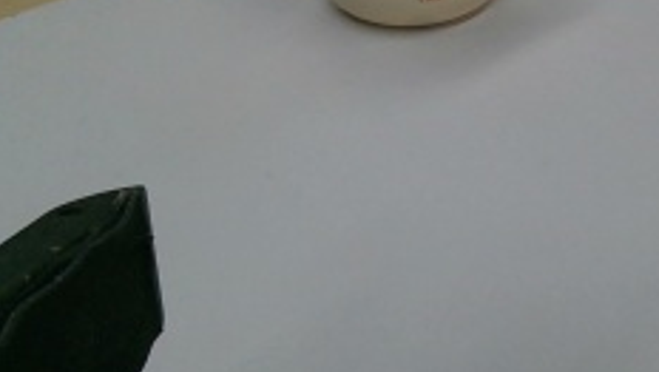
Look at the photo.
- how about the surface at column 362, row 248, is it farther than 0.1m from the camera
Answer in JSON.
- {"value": true}
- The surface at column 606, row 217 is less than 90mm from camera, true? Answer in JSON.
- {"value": false}
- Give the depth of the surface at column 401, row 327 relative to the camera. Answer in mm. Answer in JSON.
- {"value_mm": 194}
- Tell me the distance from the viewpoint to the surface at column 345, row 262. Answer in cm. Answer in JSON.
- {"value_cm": 21.7}
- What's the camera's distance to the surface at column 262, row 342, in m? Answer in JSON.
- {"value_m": 0.199}
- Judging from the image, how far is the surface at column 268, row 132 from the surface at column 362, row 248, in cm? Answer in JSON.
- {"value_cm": 8.1}
